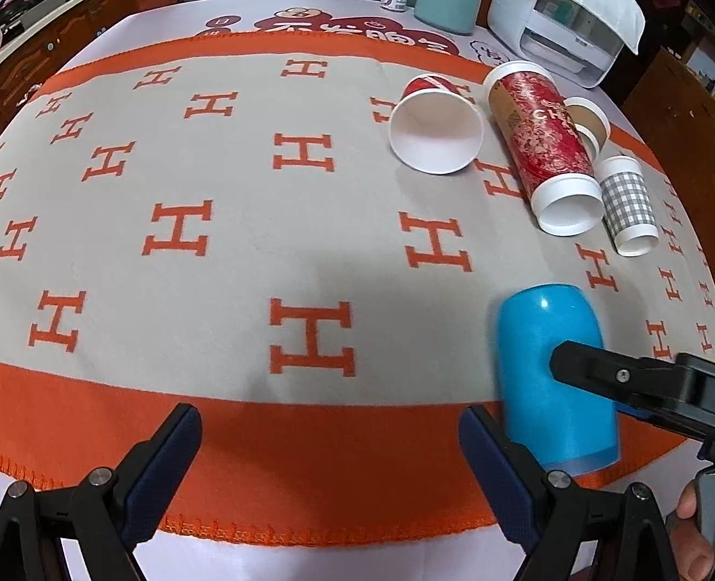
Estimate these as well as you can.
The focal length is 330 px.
quick check: the spot at (555, 262) or the spot at (68, 309) closer to cam? the spot at (68, 309)
What is the direct line distance between the spot at (68, 309) and the spot at (238, 385)? around 12.7 centimetres
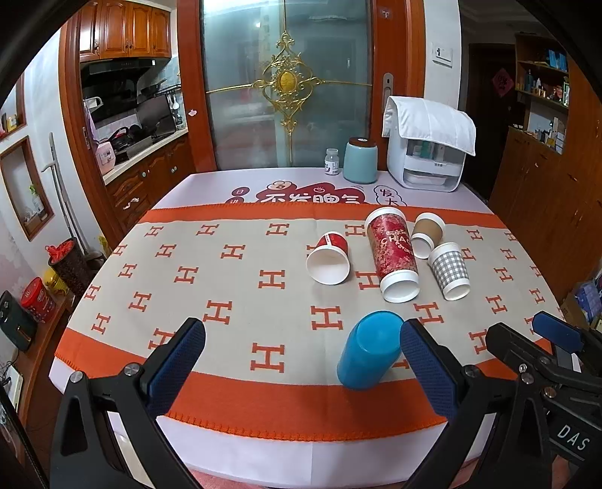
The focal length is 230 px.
quick check: the teal canister seen at (360, 160) or the blue plastic cup seen at (371, 352) closer to cam? the blue plastic cup
What is the direct line distance between the blue plastic cup seen at (371, 352) and the small white bottle seen at (331, 162)? around 62.9 centimetres
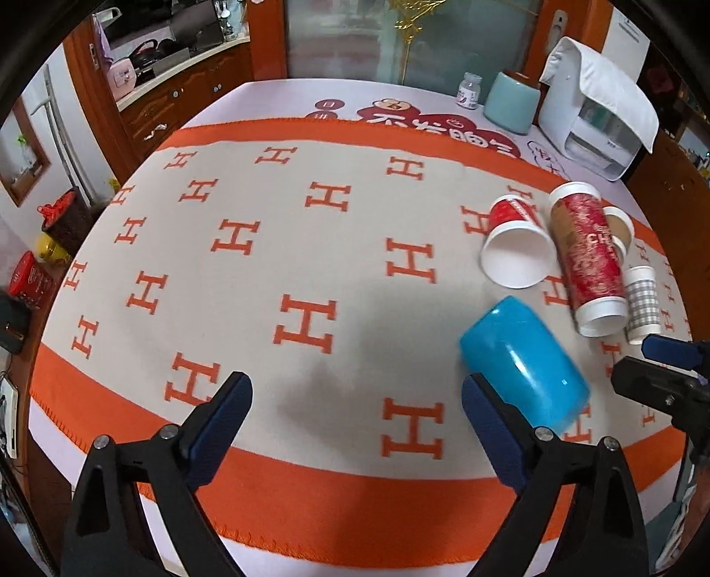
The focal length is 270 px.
quick check: the orange-H cloth seen at (266, 266) or the worktop seen at (311, 142) closer to cam? the orange-H cloth
What is the direct line distance between the orange-H cloth seen at (266, 266) and the blue cup seen at (524, 362)? around 20.9 centimetres
